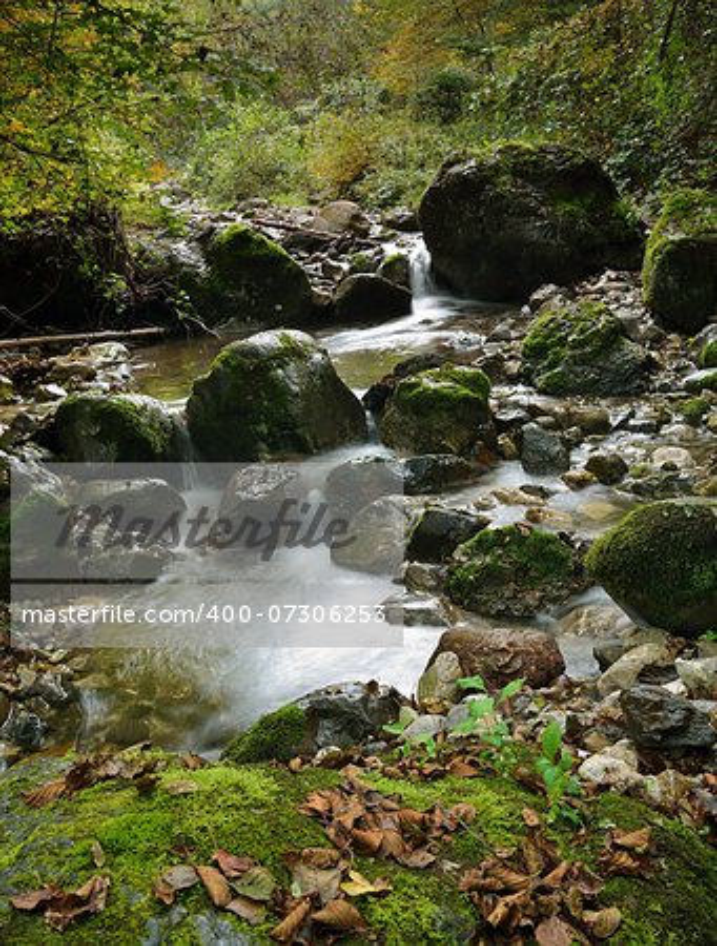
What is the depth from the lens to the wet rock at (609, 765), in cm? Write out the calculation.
Edge pixels: (582, 780), (637, 753)
True size across the view ≈ 20.0 cm
Size in the image = sqrt((637 - 582)^2 + (780 - 753)^2) = 61 px
Focal length ≈ 790 px
Depth = focal length * true size / size in the image = 790 * 20.0 / 61 = 259.0 cm
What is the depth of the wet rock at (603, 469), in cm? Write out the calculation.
Edge pixels: (584, 468), (628, 468)
True size across the view ≈ 35.5 cm
Size in the image = 628 - 584 = 44 px
Depth = focal length * true size / size in the image = 790 * 35.5 / 44 = 637.4 cm
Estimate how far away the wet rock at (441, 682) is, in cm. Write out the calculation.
Edge pixels: (441, 651), (441, 713)
True size across the view ≈ 29.6 cm
Size in the image = 713 - 651 = 62 px
Depth = focal length * true size / size in the image = 790 * 29.6 / 62 = 377.2 cm
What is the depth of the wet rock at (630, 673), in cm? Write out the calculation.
Edge pixels: (597, 689), (667, 649)
True size across the view ≈ 36.5 cm
Size in the image = sqrt((667 - 597)^2 + (689 - 649)^2) = 81 px
Depth = focal length * true size / size in the image = 790 * 36.5 / 81 = 356.0 cm
